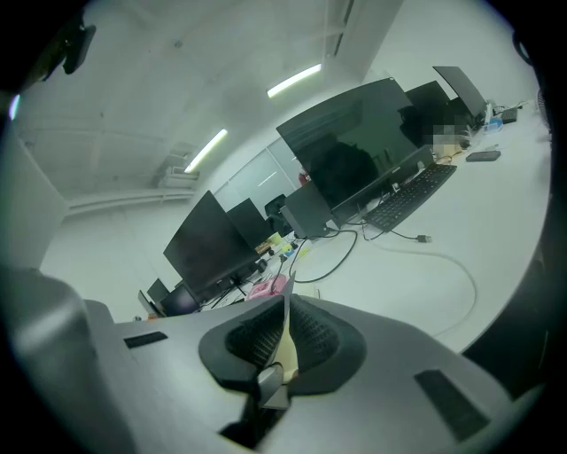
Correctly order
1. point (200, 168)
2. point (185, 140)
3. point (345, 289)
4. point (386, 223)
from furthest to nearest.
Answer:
point (200, 168)
point (185, 140)
point (386, 223)
point (345, 289)

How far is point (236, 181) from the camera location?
11.292 feet

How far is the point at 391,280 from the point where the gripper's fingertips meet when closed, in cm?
23.3

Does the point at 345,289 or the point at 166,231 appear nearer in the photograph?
the point at 345,289

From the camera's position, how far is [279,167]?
3.204 meters

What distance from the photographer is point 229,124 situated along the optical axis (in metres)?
3.057

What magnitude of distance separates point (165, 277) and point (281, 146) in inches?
156.99

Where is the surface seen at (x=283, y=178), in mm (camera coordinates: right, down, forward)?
(-45, -1221, 3246)

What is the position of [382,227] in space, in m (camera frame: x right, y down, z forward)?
(0.290, 0.000, 0.354)

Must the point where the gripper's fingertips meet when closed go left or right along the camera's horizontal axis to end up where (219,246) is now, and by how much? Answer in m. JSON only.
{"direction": "left", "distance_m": 0.309}

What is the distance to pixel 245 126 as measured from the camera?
3.064 m

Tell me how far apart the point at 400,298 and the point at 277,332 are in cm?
20.8

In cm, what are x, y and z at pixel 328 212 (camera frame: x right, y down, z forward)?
(19.6, -7.0, 60.5)

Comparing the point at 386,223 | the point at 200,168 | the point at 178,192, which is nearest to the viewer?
the point at 386,223

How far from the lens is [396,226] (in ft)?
1.077

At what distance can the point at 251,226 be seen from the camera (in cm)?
114.7

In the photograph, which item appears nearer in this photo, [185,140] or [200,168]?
[185,140]

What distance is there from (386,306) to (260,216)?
110.1 cm

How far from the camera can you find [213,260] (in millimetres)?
636

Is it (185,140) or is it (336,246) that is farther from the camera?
(185,140)

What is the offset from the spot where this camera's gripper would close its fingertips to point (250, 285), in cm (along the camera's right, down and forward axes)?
(-18.1, 25.1, 56.3)

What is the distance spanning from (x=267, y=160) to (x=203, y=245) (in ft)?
10.356

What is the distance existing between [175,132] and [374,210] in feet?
12.694

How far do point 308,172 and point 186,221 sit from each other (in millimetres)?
628

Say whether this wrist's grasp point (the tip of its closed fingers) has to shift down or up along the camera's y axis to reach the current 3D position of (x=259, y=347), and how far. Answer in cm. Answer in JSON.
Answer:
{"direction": "down", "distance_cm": 2.4}

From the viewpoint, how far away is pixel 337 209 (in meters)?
0.477

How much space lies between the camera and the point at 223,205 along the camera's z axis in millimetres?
3641
